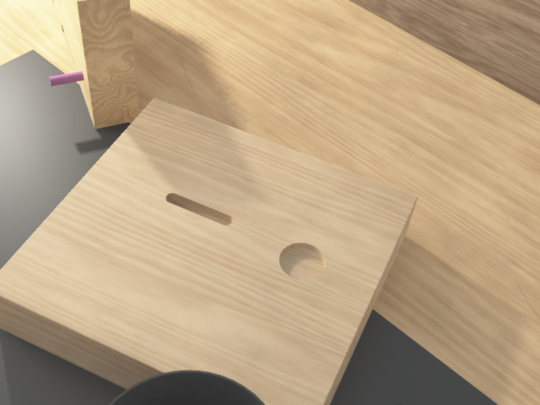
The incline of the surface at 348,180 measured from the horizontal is 0 deg.
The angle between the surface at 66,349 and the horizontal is 90 deg.
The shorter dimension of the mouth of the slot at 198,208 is 0.9 cm.
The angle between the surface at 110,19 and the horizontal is 90 deg.
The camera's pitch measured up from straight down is 41 deg.
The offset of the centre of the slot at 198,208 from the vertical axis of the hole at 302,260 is 7.7 cm.
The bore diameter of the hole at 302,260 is 2.9 cm.
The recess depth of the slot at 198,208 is 0.8 cm.
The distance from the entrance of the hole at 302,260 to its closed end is 0.5 cm.
